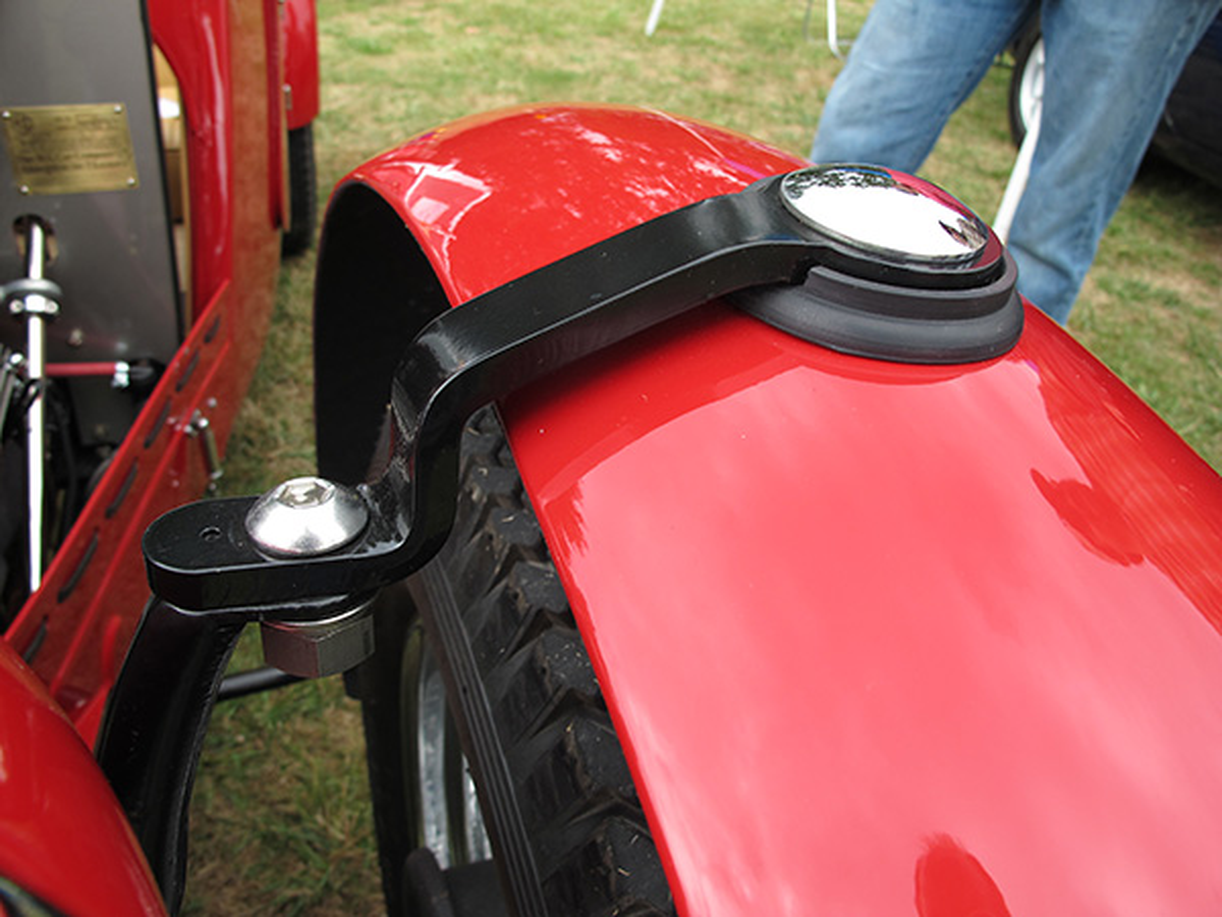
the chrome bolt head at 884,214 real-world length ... 73 mm
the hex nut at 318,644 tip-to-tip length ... 34 mm
